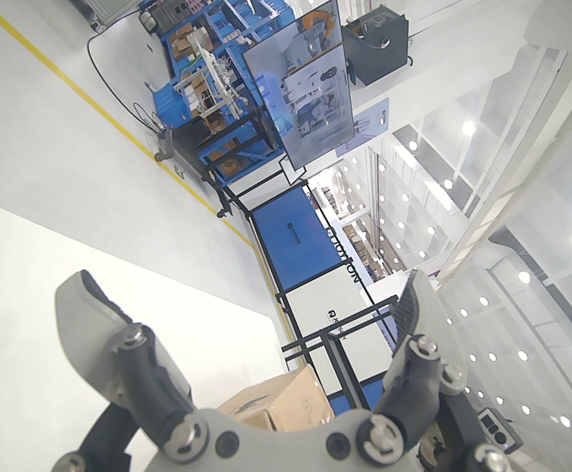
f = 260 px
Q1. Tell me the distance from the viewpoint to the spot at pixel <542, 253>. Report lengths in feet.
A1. 12.7 ft.

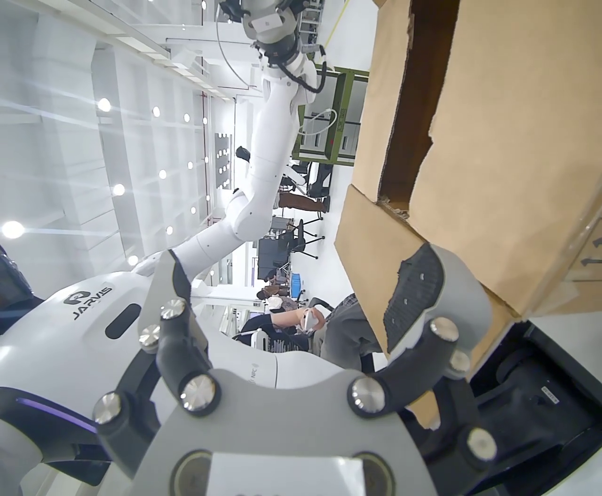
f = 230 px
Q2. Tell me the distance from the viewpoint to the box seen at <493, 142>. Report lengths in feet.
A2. 0.4 ft.

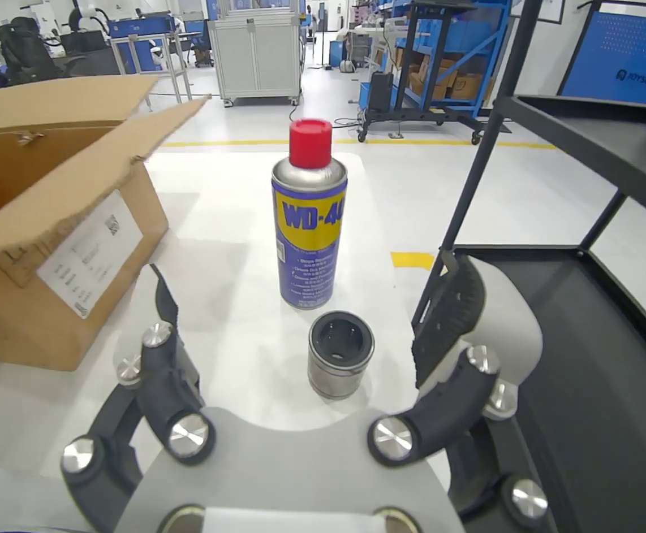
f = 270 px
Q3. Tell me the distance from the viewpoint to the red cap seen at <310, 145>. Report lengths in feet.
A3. 0.6 ft.

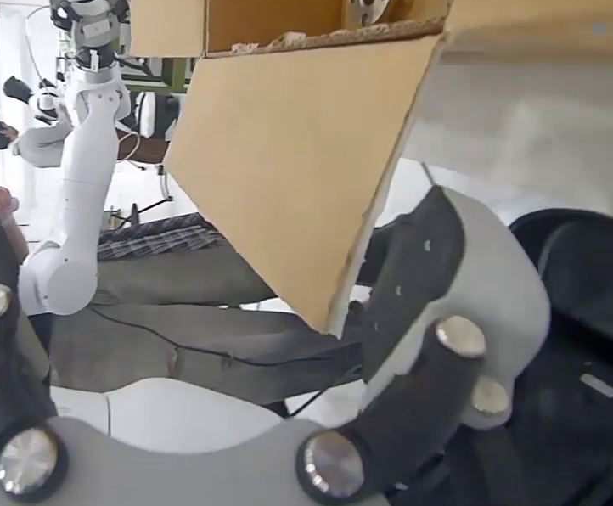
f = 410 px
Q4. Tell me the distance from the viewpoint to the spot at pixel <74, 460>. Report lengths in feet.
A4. 0.2 ft.

